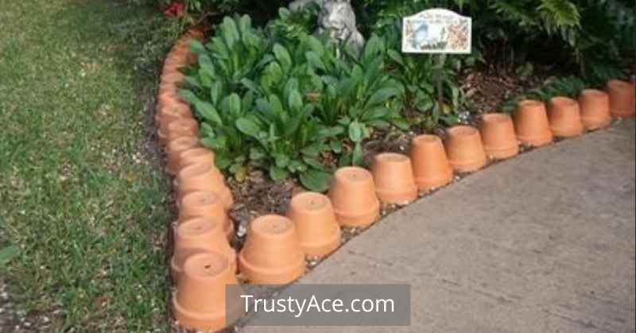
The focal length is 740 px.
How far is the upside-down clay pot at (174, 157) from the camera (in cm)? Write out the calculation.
Endpoints: (195, 137), (167, 169)
Actual span ≈ 19.2 cm
Span in pixels = √((195 - 167)² + (169 - 137)²) = 43 px
Distance = focal length × actual span / span in pixels = 740 × 19.2 / 43 = 330.4 cm
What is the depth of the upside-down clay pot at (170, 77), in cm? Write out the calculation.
Endpoints: (160, 79), (183, 76)
Actual span ≈ 13.5 cm
Span in pixels = √((183 - 160)² + (79 - 76)²) = 23 px
Distance = focal length × actual span / span in pixels = 740 × 13.5 / 23 = 434.3 cm
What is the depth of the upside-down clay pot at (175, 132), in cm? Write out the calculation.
Endpoints: (157, 133), (197, 125)
Actual span ≈ 19.4 cm
Span in pixels = √((197 - 157)² + (133 - 125)²) = 41 px
Distance = focal length × actual span / span in pixels = 740 × 19.4 / 41 = 350.1 cm
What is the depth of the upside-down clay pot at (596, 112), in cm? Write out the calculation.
Endpoints: (594, 88), (594, 129)
Actual span ≈ 20.1 cm
Span in pixels = 129 - 88 = 41 px
Distance = focal length × actual span / span in pixels = 740 × 20.1 / 41 = 362.8 cm
